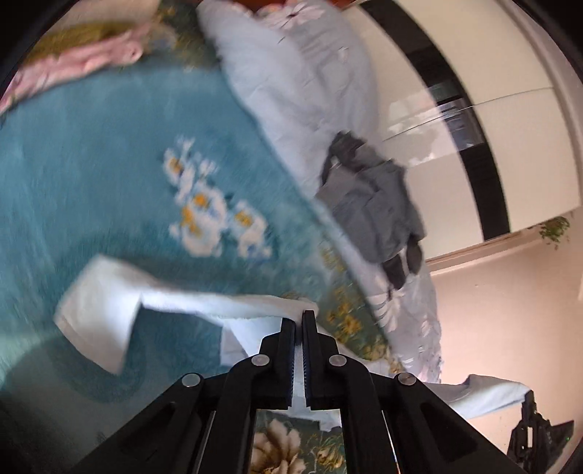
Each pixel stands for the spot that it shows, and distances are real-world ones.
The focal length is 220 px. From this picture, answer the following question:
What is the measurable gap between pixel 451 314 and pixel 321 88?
2904 mm

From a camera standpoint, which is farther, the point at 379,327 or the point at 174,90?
the point at 379,327

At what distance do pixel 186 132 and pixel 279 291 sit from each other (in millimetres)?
300

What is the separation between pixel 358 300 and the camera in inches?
21.16

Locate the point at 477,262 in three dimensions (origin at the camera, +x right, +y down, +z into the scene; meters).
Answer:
(2.721, 0.087, 2.526)

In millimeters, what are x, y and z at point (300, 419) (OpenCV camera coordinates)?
(9, 266, 297)

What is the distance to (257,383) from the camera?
0.235 ft

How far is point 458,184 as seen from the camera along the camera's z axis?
4.116 feet

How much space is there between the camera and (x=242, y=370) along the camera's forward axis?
72 millimetres

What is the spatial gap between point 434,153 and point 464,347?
2.04 meters

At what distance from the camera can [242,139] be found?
1.244 feet

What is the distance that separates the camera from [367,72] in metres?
0.61

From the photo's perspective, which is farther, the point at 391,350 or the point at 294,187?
the point at 391,350

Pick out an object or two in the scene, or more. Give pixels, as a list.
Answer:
- blue floral bedspread [109, 164]

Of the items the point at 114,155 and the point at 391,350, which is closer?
the point at 114,155

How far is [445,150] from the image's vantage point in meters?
1.18

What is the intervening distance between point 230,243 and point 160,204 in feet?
0.37

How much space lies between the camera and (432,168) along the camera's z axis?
129.4 cm
